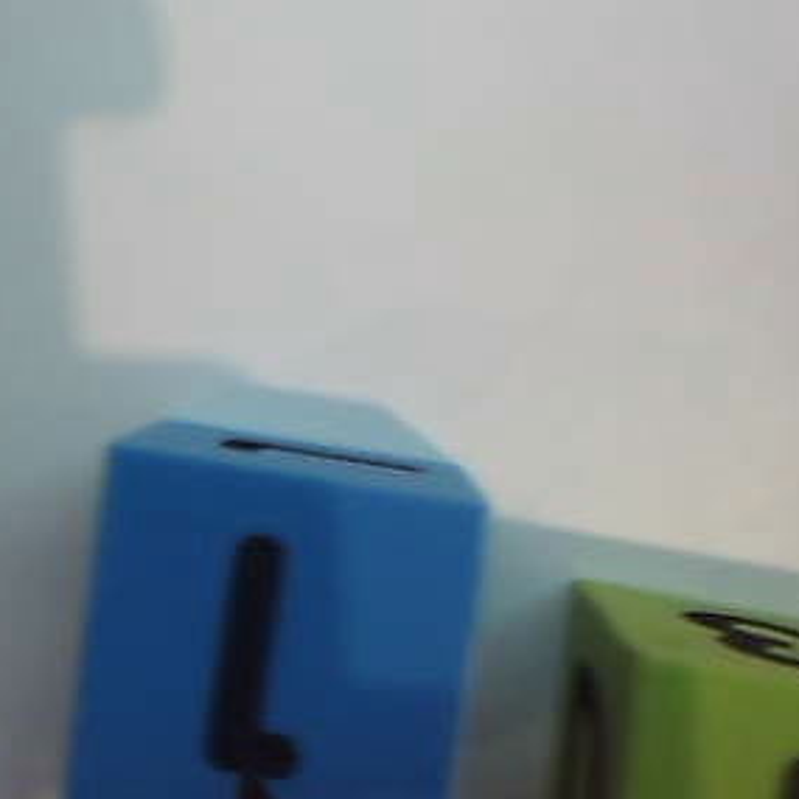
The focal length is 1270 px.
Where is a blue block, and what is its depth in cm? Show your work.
Location: (281, 581)
Endpoints: (90, 622), (465, 671)
Size in the image = √((465 - 90)² + (671 - 622)²) = 378 px
Physical size ≈ 4.9 cm
Depth = focal length × physical size / size in the image = 1270 × 4.9 / 378 = 16.5 cm
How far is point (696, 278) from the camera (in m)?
0.208
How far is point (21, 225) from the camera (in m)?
0.221
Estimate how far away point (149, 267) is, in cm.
21.9
